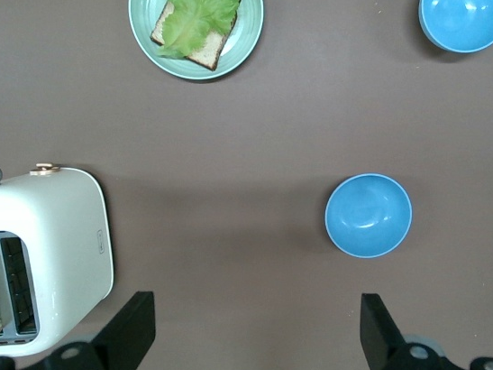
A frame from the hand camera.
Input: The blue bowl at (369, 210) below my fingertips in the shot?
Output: no
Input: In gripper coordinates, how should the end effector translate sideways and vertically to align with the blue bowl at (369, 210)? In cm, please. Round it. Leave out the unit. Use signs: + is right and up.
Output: [16, -4]
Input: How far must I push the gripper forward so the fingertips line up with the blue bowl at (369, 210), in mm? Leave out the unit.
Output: 416
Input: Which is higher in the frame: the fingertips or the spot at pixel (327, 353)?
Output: the fingertips
